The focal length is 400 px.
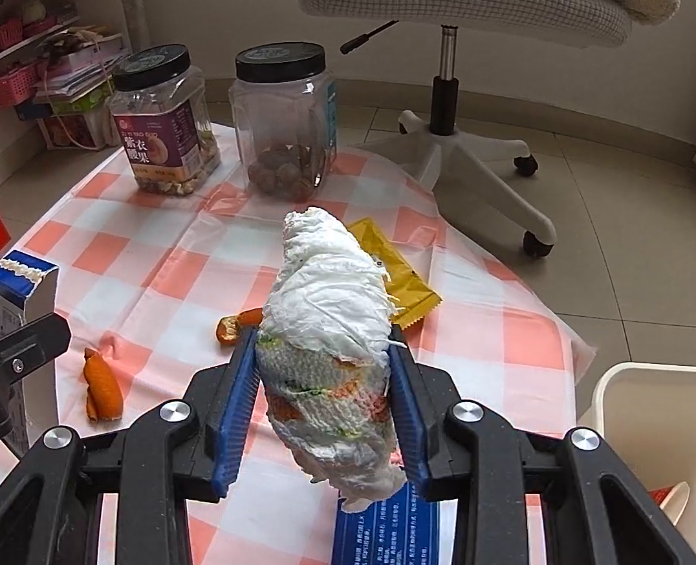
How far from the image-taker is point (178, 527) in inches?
2.08

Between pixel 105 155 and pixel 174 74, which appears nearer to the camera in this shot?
pixel 174 74

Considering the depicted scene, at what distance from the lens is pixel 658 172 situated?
972mm

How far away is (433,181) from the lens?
2.438ft

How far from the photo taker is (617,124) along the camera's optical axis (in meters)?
1.018

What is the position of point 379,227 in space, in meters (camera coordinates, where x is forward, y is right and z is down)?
(0.394, 0.031, -0.055)

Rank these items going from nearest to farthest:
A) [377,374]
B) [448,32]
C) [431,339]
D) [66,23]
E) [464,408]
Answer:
[464,408], [377,374], [431,339], [448,32], [66,23]

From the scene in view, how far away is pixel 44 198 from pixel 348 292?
1.230 meters

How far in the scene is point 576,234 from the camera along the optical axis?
77.8 centimetres

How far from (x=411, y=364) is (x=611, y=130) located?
1.372m

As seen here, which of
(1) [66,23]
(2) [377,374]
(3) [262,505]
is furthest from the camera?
(1) [66,23]

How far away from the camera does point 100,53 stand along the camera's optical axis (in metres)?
0.931

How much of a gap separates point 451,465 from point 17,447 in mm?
195

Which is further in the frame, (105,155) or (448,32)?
(105,155)

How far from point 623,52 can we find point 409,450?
1.359 m

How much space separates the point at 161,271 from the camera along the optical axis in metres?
0.354

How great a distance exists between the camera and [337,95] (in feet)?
3.916

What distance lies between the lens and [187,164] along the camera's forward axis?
41.5 centimetres

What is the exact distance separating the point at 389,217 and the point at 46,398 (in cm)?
34.2

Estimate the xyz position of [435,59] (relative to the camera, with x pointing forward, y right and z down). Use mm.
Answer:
(1061, 277, -671)

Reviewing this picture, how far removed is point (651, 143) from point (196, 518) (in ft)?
4.993

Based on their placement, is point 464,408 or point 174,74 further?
point 174,74

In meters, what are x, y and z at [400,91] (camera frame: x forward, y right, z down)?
(1.146, 0.173, -0.596)
